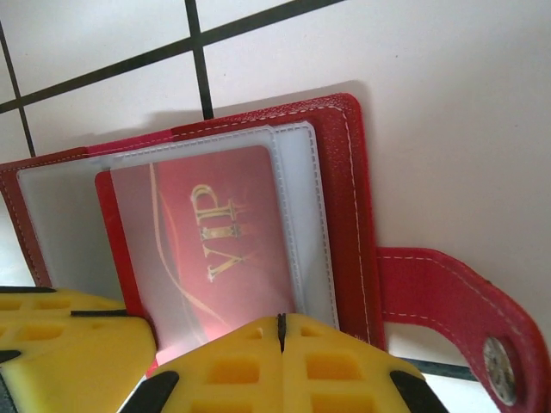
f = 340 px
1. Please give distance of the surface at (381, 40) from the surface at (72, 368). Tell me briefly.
approx 11.2 cm
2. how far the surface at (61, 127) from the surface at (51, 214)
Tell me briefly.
I get 3.6 cm.
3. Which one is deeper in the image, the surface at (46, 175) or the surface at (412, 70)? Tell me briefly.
The surface at (46, 175), I'd say.
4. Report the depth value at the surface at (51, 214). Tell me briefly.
Maybe 13.8 cm.
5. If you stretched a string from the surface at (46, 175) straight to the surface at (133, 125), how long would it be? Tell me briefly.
It comes to 4.4 cm.
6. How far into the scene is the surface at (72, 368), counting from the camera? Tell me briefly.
Its depth is about 8.6 cm.
